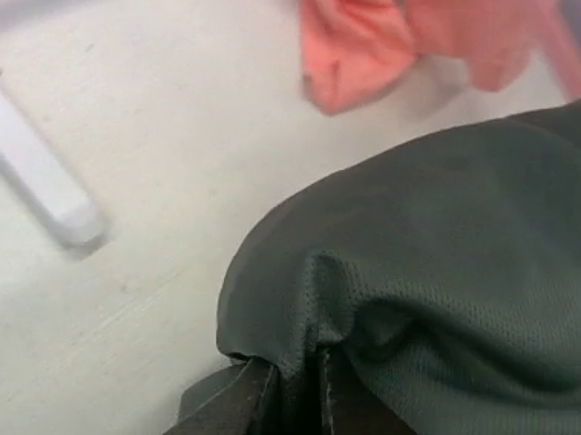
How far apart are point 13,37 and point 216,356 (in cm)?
28.4

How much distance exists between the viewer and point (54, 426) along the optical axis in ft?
1.25

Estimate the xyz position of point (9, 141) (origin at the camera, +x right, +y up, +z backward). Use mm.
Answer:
(-190, 50, -423)

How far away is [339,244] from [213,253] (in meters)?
0.33

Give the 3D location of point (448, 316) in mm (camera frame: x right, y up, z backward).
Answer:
(36, -22, -131)

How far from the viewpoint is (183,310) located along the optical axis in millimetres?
437

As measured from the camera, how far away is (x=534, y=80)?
2.168 feet

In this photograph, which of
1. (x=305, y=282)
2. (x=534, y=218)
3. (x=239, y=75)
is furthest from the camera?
(x=239, y=75)

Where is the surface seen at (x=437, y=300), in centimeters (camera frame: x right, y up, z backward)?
(3.3, -1.9, -13.1)

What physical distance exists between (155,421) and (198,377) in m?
0.04

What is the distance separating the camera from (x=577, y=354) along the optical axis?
0.14 metres

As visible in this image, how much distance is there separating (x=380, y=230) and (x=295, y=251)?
21mm

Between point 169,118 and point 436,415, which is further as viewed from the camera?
point 169,118

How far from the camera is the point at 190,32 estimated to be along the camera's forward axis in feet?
1.74

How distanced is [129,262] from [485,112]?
0.39m

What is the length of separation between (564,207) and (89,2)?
1.501ft

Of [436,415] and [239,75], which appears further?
[239,75]

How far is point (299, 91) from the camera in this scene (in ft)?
1.79

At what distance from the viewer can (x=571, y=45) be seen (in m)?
0.34

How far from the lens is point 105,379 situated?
401 millimetres

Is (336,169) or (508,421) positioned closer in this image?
(508,421)

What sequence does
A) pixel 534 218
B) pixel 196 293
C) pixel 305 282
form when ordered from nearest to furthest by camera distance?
1. pixel 305 282
2. pixel 534 218
3. pixel 196 293

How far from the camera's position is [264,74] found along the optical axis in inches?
21.25
